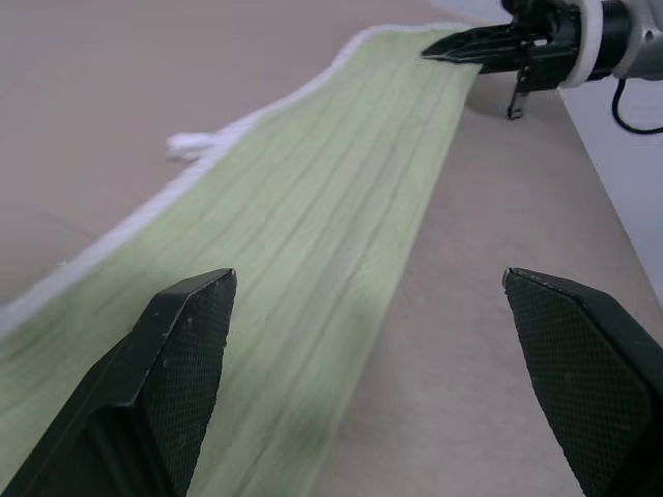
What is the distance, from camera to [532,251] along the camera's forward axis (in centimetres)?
24.2

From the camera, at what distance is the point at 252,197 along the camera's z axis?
186mm

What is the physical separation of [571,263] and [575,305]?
8.06 inches

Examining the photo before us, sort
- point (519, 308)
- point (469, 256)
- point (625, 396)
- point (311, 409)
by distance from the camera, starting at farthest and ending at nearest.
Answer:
point (469, 256)
point (311, 409)
point (519, 308)
point (625, 396)

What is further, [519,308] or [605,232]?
[605,232]

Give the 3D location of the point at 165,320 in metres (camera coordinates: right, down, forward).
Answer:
(-0.028, 0.012, 0.068)

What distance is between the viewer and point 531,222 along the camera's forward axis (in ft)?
0.850

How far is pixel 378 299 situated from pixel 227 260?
0.218 feet

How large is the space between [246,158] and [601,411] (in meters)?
0.178

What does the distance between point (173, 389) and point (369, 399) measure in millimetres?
102

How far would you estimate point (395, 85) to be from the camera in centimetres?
29.0

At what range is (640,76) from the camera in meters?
0.291

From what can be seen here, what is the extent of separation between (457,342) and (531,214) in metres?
0.126

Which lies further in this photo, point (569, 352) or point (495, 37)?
point (495, 37)

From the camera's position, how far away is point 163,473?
0.205 feet

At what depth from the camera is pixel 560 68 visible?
0.285 meters

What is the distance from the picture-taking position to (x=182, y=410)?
2.72 inches

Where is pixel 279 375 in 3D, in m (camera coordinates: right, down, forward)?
(-0.018, 0.042, 0.138)

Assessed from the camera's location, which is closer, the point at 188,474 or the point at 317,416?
the point at 188,474

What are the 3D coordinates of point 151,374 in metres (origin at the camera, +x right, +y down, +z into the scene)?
(-0.026, 0.018, 0.059)

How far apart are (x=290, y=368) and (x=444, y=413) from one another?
0.068 meters

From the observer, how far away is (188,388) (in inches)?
2.81

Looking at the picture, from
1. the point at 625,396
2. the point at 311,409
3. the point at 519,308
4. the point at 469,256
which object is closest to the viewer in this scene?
the point at 625,396
